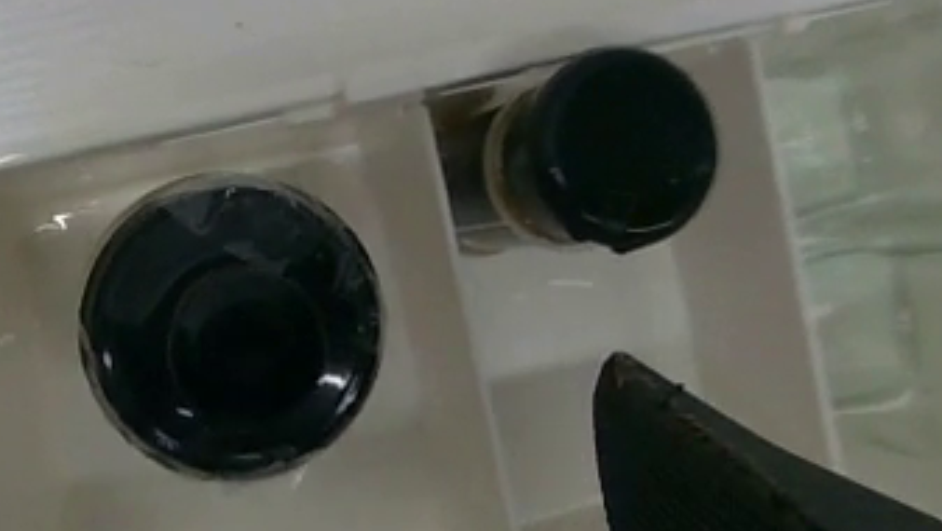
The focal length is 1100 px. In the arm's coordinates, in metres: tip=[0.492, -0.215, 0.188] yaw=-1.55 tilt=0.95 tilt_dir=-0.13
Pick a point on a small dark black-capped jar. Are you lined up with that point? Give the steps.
Small dark black-capped jar: at (230, 319)
Going straight down, the gripper lands at: (245, 358)
Error right in the image ≈ -0.003 m
Error up in the image ≈ 0.006 m
Image right, in the arm's axes = (cos(yaw), sin(yaw)) = (cos(-1.55), sin(-1.55)) = (0.021, -1.000)
Image up, in the arm's axes = (-sin(yaw), cos(yaw)) = (1.000, 0.021)
Move = error right × image right + error up × image up = -0.003 × (0.021, -1.000) + 0.006 × (1.000, 0.021) = (0.006, 0.003) m
Goal = tip + move = (0.492, -0.215) + (0.006, 0.003) = (0.498, -0.212) m
Distance to move = √(0.006² + 0.003²) = 0.007 m
Lined up (within 0.02 m)? 0.007 < 0.02, so yes
